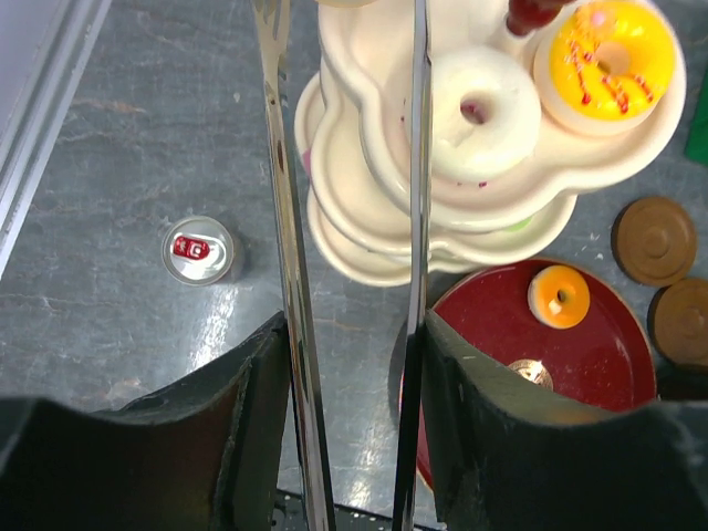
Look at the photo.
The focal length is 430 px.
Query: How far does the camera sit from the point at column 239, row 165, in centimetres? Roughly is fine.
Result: 45
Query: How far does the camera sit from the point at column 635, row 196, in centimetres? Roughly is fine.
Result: 53
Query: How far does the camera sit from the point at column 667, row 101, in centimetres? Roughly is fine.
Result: 23
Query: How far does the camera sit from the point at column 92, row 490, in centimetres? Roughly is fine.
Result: 4
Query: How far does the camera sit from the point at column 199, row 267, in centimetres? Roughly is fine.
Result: 32
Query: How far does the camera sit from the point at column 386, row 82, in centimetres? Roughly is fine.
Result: 23
